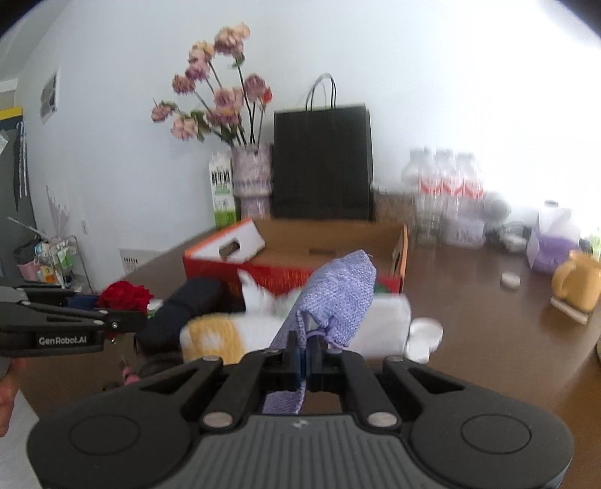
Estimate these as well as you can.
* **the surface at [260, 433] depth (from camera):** 5.1 centimetres.
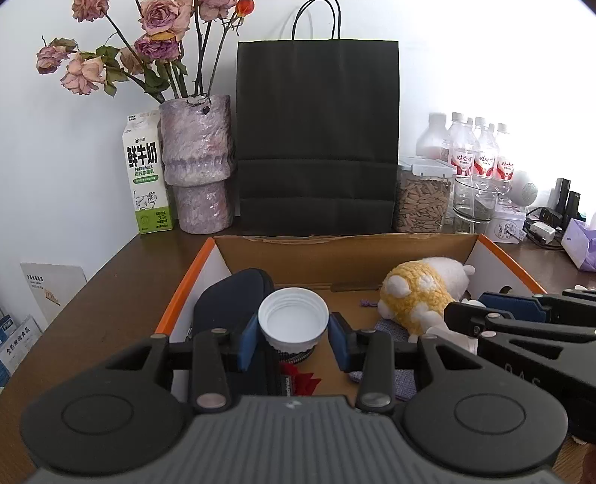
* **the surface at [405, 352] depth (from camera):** 9.1 centimetres.
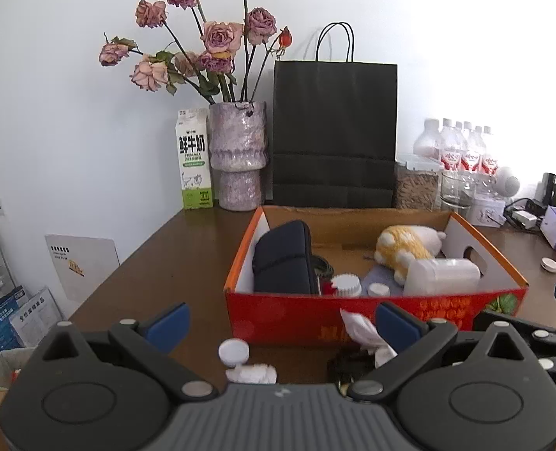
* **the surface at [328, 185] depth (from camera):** 60.5 centimetres.
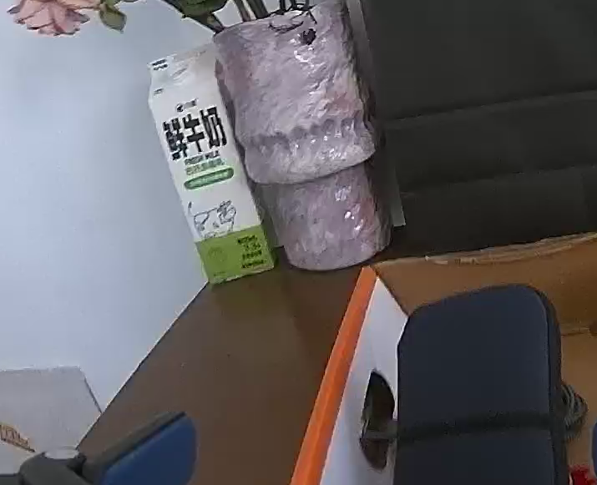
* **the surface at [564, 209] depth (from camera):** 50.1 centimetres.
